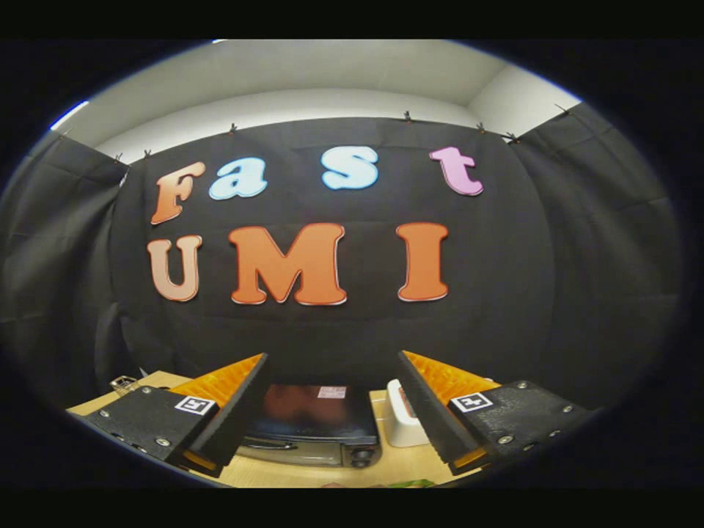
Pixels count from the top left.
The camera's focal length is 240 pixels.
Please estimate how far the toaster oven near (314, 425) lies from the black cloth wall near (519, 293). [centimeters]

About 84.7 cm

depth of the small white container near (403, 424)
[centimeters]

About 33.3 cm

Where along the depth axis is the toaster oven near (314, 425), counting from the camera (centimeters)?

About 31.7 cm

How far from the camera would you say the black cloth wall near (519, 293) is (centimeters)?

About 74.9 cm

